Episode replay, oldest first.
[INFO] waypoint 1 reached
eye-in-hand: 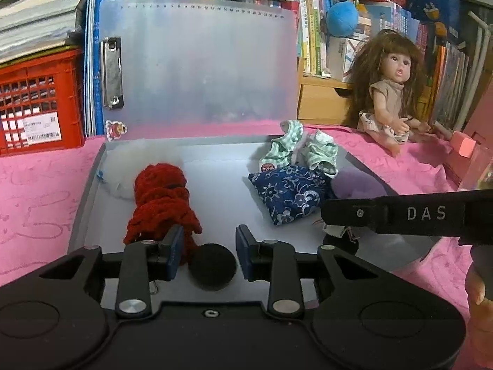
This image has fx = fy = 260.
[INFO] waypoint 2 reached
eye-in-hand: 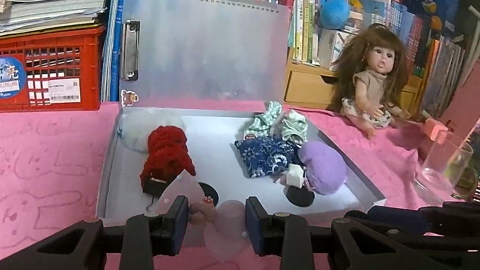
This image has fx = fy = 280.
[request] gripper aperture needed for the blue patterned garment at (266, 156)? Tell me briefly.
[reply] About 7.5 cm across.
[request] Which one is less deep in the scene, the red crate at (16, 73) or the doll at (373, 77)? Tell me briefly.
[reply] The red crate, by the look of it.
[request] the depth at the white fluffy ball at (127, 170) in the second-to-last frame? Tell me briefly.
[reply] About 24.7 cm.
